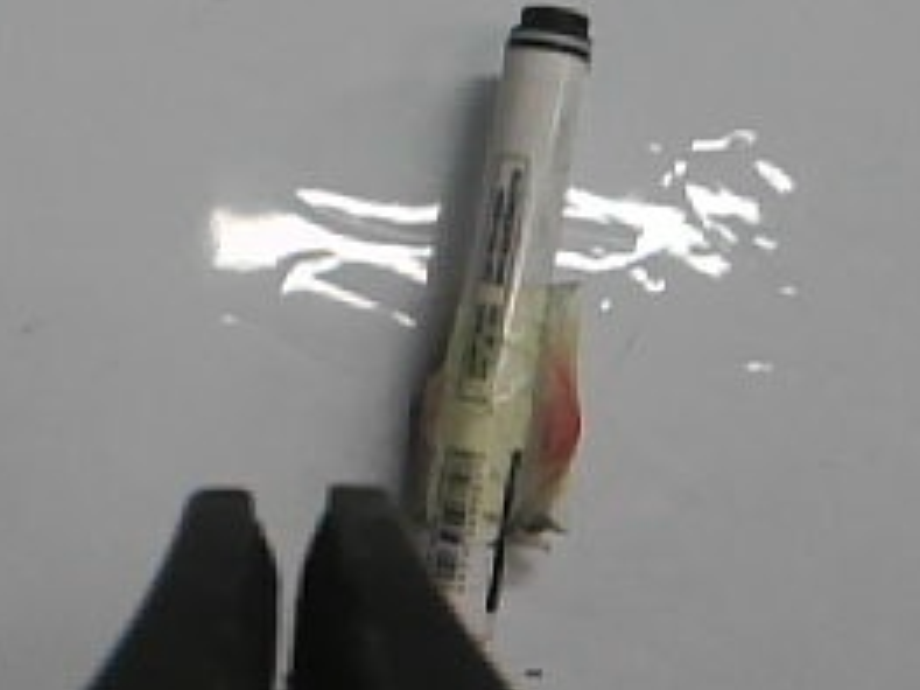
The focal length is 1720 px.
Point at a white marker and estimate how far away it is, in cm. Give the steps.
Pixel: (484, 387)
Edges: (459, 308), (544, 325)
Span in the image = sqrt((544 - 459)^2 + (325 - 308)^2) = 87 px
Real span ≈ 1.5 cm
Distance from the camera = focal length * real span / span in the image = 1720 * 1.5 / 87 = 29.7 cm
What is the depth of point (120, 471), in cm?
31.3
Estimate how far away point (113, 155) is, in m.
0.317
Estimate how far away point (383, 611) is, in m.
0.094
